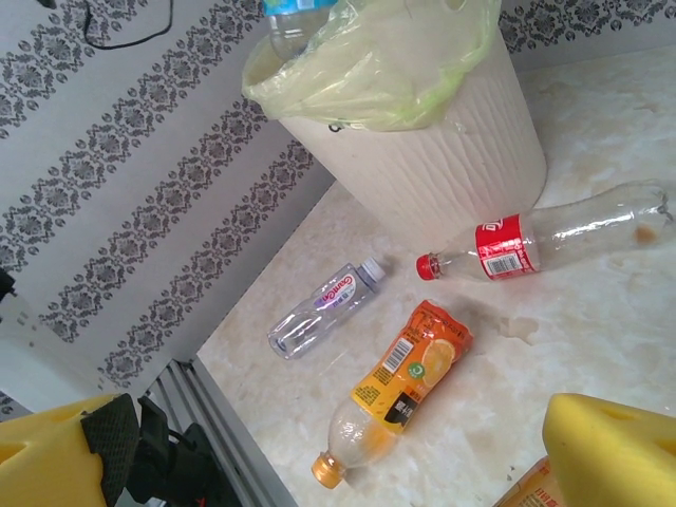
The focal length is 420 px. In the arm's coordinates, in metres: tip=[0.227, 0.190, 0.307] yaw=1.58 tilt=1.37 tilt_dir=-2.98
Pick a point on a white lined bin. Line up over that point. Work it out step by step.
White lined bin: pixel (444, 158)
Where the gripper would land: below the image
Offset right in the image ≈ 0.025 m
Offset up in the image ≈ 0.332 m
Image right, in the arm's axes = (cos(yaw), sin(yaw)) = (cos(1.58), sin(1.58)) = (-0.009, 1.000)
Image up, in the arm's axes = (-sin(yaw), cos(yaw)) = (-1.000, -0.009)
Move = offset right × image right + offset up × image up = 0.025 × (-0.009, 1.000) + 0.332 × (-1.000, -0.009) = (-0.332, 0.022) m
Target = tip + move = (0.227, 0.190) + (-0.332, 0.022) = (-0.105, 0.212) m
Distance to move = √((-0.332)² + 0.022²) = 0.333 m
Lined up already (within 0.02 m)? 0.333 ≥ 0.02, so no
